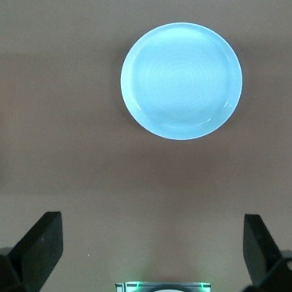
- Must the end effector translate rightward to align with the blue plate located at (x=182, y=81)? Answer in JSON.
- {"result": true}
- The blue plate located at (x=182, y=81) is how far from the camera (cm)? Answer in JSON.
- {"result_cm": 48.5}
